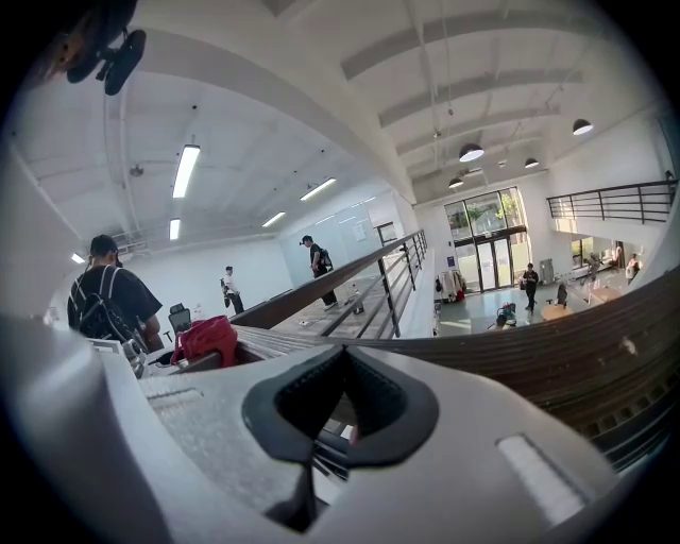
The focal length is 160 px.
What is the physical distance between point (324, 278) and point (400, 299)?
48.30 inches

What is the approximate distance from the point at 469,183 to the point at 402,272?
6.109 m

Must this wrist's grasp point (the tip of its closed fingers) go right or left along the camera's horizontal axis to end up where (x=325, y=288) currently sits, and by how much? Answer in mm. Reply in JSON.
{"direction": "left", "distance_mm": 81}

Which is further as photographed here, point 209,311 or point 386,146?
point 209,311

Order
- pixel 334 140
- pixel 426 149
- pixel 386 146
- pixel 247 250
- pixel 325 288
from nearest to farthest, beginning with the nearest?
pixel 325 288 < pixel 334 140 < pixel 386 146 < pixel 426 149 < pixel 247 250

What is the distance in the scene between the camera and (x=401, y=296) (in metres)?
1.868

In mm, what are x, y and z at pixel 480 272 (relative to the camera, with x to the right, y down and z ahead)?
(5983, 231, 5840)

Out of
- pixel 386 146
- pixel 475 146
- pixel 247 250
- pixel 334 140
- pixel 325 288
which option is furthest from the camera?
pixel 247 250

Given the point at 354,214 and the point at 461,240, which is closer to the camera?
the point at 354,214

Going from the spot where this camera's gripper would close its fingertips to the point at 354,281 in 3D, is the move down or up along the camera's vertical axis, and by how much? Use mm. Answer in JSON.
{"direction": "down", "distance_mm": 384}

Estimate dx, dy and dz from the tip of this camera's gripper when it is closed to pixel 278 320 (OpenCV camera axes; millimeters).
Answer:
(-211, 122, 384)

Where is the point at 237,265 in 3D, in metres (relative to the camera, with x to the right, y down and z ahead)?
(-3.918, -0.081, 5.187)

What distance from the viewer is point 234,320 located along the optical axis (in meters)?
0.377

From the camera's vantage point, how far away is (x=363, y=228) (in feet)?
15.460

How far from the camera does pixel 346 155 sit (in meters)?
3.837

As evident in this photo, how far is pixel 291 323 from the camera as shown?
305.7 centimetres

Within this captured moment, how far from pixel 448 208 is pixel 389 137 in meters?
4.248

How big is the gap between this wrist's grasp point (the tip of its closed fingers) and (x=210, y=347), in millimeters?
188

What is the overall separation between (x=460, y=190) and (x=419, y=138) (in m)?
3.122

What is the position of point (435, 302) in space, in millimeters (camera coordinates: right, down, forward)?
(4177, 1628, 6796)

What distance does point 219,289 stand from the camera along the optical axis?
4.622 meters

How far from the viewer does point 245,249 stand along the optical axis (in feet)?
17.904

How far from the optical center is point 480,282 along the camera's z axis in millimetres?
5904

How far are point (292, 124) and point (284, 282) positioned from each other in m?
5.552

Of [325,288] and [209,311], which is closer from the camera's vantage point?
[325,288]

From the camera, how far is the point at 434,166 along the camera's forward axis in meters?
5.006

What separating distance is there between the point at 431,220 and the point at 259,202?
682.1 centimetres
